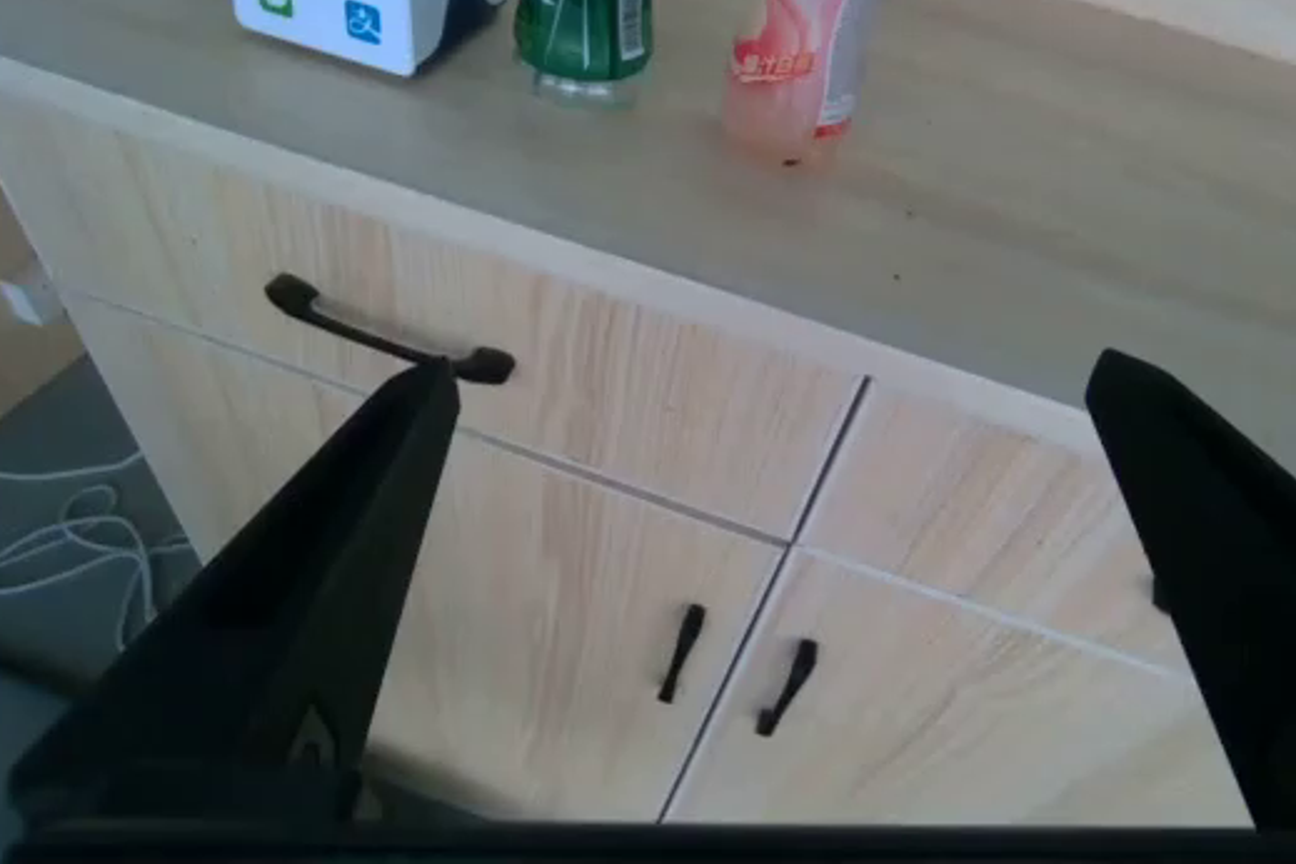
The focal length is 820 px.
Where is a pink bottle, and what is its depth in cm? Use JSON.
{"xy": [802, 41], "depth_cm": 35.9}
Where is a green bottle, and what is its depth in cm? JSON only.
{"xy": [585, 41], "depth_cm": 38.4}
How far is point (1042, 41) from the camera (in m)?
0.58
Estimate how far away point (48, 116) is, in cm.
36.9
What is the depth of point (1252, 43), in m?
0.65
